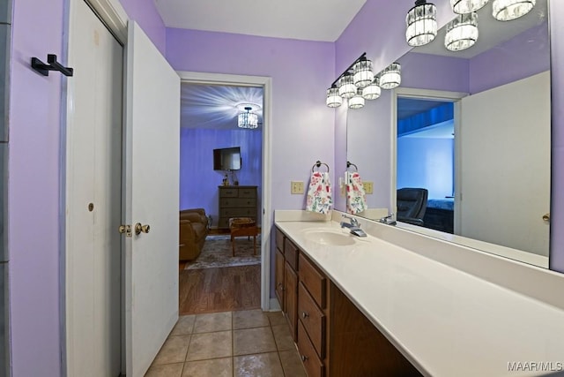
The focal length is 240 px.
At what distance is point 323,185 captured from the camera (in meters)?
2.14

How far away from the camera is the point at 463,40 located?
41.6 inches

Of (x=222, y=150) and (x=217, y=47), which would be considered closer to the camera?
(x=217, y=47)

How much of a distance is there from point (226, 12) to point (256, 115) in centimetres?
233

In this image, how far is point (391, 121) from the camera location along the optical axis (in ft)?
5.16

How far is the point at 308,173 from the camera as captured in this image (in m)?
2.22

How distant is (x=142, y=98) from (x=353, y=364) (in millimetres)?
1687

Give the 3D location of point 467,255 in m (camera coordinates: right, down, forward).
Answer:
(0.75, 0.27, 0.97)

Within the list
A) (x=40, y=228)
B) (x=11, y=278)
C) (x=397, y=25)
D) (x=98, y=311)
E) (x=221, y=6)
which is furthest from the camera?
(x=221, y=6)

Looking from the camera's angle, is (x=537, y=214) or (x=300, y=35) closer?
(x=537, y=214)

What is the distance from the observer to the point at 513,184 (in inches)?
34.3

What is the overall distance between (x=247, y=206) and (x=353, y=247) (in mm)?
4342

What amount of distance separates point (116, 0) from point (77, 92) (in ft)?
1.80

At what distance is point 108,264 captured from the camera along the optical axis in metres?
1.30

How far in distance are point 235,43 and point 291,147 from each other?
102 cm

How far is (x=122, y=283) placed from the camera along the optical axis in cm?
141

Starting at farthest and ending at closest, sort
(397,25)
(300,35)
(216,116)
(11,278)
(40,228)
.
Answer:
(216,116)
(300,35)
(397,25)
(40,228)
(11,278)

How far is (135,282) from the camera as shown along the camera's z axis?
1308mm

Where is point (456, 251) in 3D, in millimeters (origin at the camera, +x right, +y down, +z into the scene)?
(743, 266, 1017)

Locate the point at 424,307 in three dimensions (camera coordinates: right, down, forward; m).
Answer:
(0.42, 0.35, 0.70)

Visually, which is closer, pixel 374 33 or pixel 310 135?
pixel 374 33

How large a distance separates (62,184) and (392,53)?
1854mm

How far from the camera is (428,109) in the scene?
4.14ft
